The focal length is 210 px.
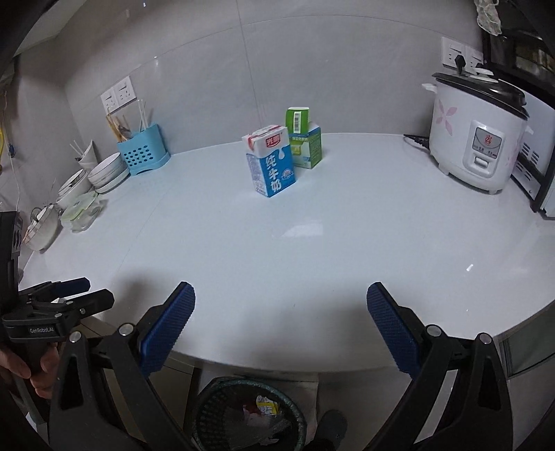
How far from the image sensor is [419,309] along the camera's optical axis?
0.615 ft

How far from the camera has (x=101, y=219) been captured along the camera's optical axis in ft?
1.405

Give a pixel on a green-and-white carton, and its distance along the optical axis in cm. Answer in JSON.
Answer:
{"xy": [305, 141], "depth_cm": 37.1}

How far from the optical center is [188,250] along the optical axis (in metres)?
0.301

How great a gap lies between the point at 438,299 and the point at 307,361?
0.163 m

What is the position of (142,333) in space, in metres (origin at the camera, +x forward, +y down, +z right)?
(0.061, 0.041, -0.053)

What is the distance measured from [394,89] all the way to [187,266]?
59.8cm

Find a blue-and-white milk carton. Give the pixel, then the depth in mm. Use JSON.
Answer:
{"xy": [271, 160], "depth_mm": 328}

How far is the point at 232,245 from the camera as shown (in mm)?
296

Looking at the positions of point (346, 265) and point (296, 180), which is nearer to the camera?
point (346, 265)

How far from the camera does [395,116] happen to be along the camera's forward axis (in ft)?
1.514

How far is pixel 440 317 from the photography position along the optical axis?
0.567 ft

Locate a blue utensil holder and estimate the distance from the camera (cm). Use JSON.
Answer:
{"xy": [143, 150], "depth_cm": 52.3}

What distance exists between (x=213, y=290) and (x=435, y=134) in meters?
0.500

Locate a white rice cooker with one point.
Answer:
(477, 134)

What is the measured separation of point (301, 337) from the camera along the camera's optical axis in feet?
0.635

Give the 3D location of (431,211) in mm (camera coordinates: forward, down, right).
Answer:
(285, -23, 241)

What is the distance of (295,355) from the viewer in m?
0.181

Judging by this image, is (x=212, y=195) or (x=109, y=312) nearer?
(x=109, y=312)

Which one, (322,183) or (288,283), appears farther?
(322,183)

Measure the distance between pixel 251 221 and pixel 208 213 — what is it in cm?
9.0
